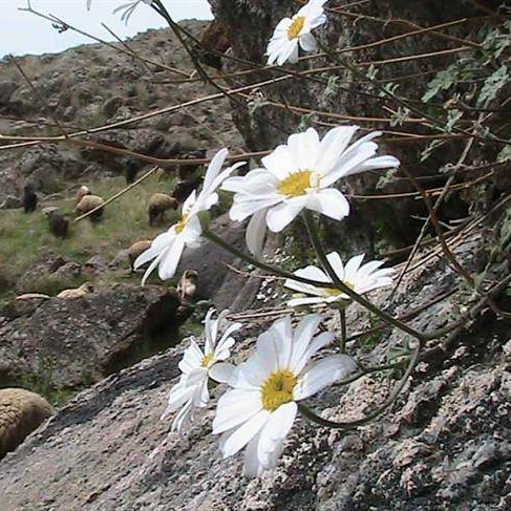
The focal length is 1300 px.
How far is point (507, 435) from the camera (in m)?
0.546
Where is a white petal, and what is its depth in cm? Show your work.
Position in the image: (275, 434)
Opposite edges: (262, 466), (292, 401)
Size in pixels = sqrt((292 - 262)^2 + (466 - 401)^2) = 72 px
True size: about 2.1 cm
Depth = focal length * true size / size in pixels = 1300 * 2.1 / 72 = 37.9 cm
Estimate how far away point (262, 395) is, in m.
0.410
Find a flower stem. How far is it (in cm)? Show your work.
Position in the image: (260, 263)
Opposite edges: (203, 235), (337, 288)
Size in pixels = sqrt((337 - 203)^2 + (288 - 235)^2) = 144 px
True size: about 4.6 cm
Depth = focal length * true size / size in pixels = 1300 * 4.6 / 144 = 41.5 cm
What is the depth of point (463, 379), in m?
0.590
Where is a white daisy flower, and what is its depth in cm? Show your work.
Position in the image: (301, 181)
Opposite edges: (232, 218), (379, 134)
Size in pixels = sqrt((379 - 232)^2 + (218 - 134)^2) = 169 px
True size: about 5.4 cm
Depth = focal length * true size / size in pixels = 1300 * 5.4 / 169 = 41.5 cm
